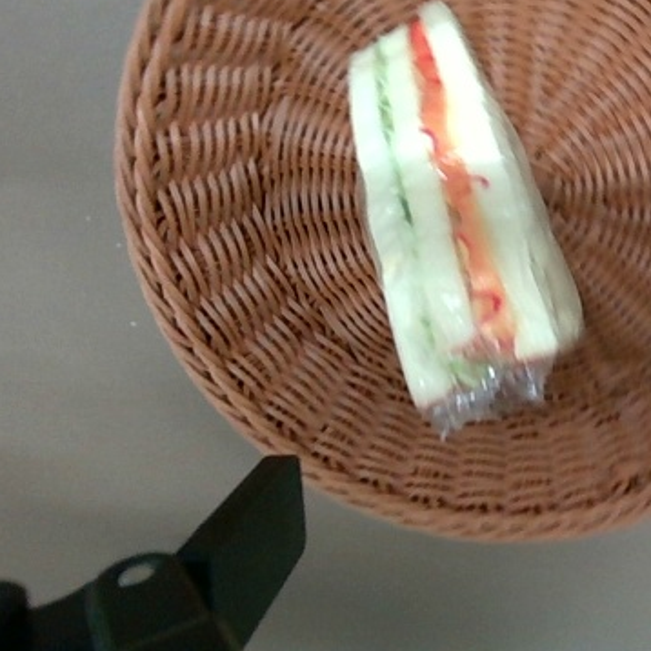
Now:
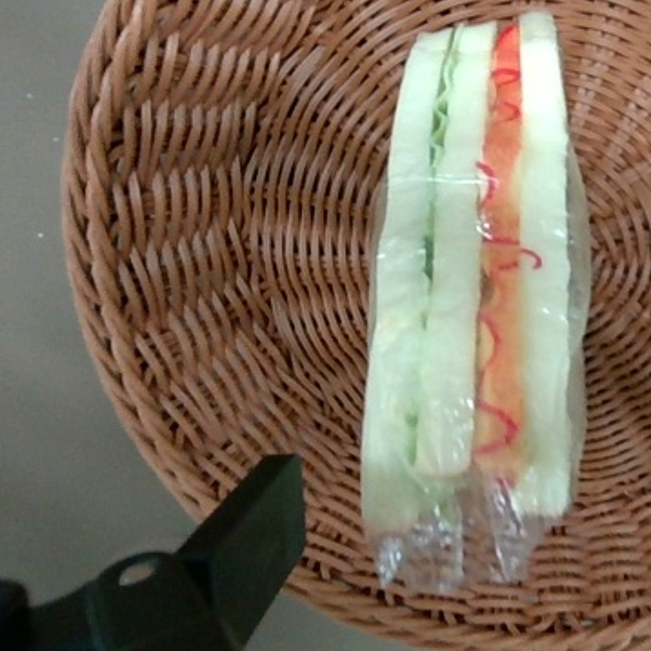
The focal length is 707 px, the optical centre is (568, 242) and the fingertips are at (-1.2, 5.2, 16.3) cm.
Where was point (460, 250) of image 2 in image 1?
[426, 194]
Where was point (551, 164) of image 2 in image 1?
[475, 110]
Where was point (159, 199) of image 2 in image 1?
[207, 253]
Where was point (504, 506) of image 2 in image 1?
[509, 356]
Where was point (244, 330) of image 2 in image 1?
[308, 339]
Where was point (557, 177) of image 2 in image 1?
[482, 117]
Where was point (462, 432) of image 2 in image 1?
[462, 316]
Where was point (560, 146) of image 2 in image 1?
[480, 95]
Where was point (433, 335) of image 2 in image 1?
[424, 260]
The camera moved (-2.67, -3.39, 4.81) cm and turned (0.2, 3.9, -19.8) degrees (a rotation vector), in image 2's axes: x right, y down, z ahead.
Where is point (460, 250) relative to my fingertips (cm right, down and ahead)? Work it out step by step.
Same point in image 1: (426, 194)
Lens distortion: small
With the camera's turn undone = (426, 194) rotated by (-0.2, -3.9, 19.8) degrees = (401, 141)
Parallax in y = 141 − 250 = -109 px
Pixels from centre = 141 − 242 = -101 px
Depth = (focal length × move down − pixels from centre × move ahead) ÷ parallax = (707 × (-3.39) − (-101) × 4.81) ÷ (-109) = (-2396.73 − (-485.81)) ÷ (-109) = -1910.92 ÷ (-109) = 17.5 cm
Right of the camera = (x − centre x) × depth ÷ focal length = (460 − 568) × 17.5 ÷ 707 = -2.7 cm
Down from the camera = (y − centre y) × depth ÷ focal length = (250 − 242) × 17.5 ÷ 707 = 0.2 cm
From the fingertips = (right, down, depth) − fingertips = (-2.7, 0.2, 17.5) − (-1.2, 5.2, 16.3) = (-1.5, -5.0, 1.2) cm
Between the fingers? no
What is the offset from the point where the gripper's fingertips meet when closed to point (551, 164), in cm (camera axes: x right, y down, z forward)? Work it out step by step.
Same point in image 1: (475, 110)
Lens distortion: small
With the camera's turn undone = (475, 110) rotated by (-0.2, -3.9, 19.8) degrees = (477, 79)
Parallax in y = 79 − 164 = -85 px
Pixels from centre = 79 − 242 = -163 px
Depth = (focal length × move down − pixels from centre × move ahead) ÷ parallax = (707 × (-3.39) − (-163) × 4.81) ÷ (-85) = (-2396.73 − (-784.03)) ÷ (-85) = -1612.7 ÷ (-85) = 19.0 cm
Right of the camera = (x − centre x) × depth ÷ focal length = (551 − 568) × 19.0 ÷ 707 = -0.5 cm
Down from the camera = (y − centre y) × depth ÷ focal length = (164 − 242) × 19.0 ÷ 707 = -2.1 cm
From the fingertips = (right, down, depth) − fingertips = (-0.5, -2.1, 19.0) − (-1.2, 5.2, 16.3) = (0.7, -7.3, 2.7) cm
Between the fingers? no
